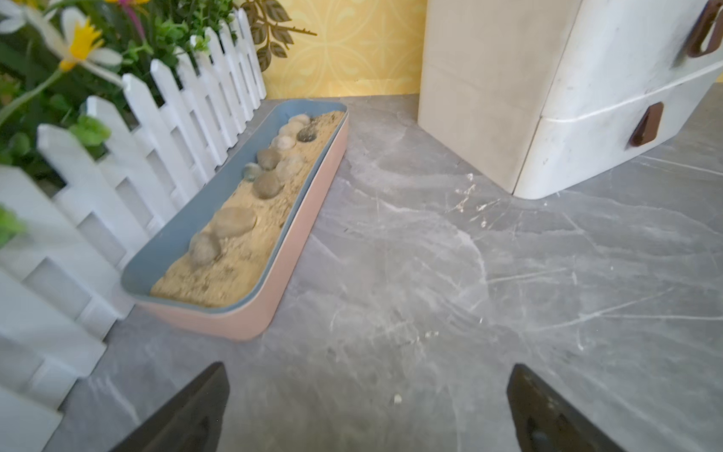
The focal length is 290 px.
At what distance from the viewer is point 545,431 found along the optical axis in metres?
0.075

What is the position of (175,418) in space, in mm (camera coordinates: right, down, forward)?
(-48, 46, 75)

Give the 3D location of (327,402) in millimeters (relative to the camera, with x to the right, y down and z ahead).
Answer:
(-20, 96, 169)

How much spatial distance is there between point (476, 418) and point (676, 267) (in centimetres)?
19.9

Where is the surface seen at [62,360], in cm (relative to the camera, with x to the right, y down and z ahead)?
(-17.4, 7.3, 17.0)

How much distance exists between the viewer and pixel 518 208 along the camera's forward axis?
0.269 metres

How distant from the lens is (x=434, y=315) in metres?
0.201

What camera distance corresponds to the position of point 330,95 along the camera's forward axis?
0.503 m

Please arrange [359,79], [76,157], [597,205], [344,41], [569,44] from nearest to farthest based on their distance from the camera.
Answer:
1. [76,157]
2. [569,44]
3. [597,205]
4. [344,41]
5. [359,79]

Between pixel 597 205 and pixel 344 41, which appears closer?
pixel 597 205

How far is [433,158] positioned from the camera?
0.335 metres

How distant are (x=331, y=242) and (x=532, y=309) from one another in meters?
0.160

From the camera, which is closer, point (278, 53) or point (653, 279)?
point (653, 279)

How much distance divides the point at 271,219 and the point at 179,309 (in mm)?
87

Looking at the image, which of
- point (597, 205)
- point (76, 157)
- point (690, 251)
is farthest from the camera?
point (597, 205)

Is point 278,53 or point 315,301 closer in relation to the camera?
point 315,301

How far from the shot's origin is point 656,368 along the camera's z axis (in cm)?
17.1

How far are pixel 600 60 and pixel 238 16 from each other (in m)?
0.429

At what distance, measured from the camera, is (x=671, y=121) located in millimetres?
306

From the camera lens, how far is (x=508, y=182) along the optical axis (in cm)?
28.2

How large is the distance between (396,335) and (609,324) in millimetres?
141

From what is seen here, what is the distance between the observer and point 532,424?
8.1 cm

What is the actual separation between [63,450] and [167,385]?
5.2cm
